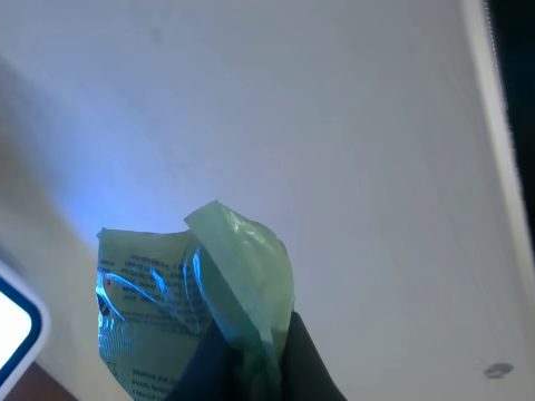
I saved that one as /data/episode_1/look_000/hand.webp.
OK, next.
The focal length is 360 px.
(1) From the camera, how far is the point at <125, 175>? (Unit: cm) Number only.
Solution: 22
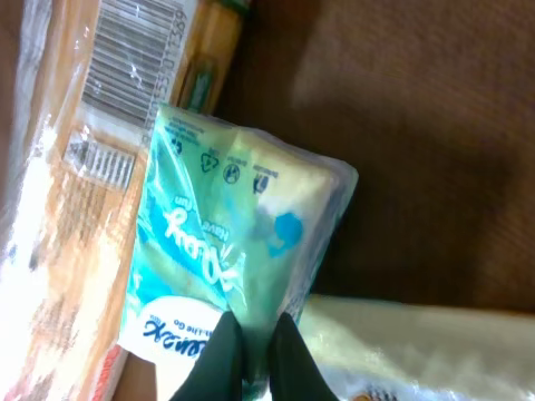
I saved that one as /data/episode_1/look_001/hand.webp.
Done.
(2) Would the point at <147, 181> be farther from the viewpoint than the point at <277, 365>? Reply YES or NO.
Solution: YES
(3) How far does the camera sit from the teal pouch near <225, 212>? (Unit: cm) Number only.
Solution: 8
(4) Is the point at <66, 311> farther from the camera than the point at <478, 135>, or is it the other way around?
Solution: point at <66, 311>
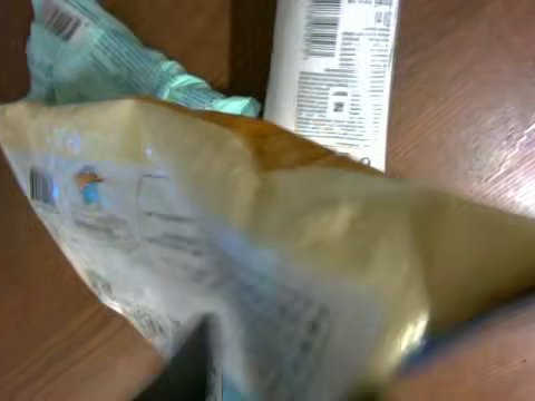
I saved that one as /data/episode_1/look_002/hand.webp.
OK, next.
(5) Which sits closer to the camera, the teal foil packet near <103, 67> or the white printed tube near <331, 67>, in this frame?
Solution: white printed tube
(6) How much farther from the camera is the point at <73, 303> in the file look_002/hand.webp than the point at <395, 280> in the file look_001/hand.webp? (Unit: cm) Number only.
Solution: 16
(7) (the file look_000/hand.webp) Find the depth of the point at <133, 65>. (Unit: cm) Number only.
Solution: 19
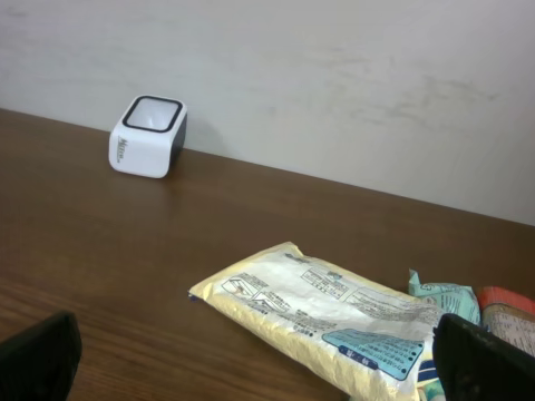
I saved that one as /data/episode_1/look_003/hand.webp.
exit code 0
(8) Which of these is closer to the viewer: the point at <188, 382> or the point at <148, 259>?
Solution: point at <188, 382>
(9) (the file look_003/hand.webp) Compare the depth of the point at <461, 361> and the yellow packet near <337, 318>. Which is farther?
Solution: yellow packet near <337, 318>
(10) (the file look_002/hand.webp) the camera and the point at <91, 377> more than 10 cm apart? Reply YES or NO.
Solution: YES
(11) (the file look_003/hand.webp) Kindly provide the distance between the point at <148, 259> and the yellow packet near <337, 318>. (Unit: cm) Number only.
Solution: 20
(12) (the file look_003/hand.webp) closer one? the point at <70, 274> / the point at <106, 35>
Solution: point at <70, 274>
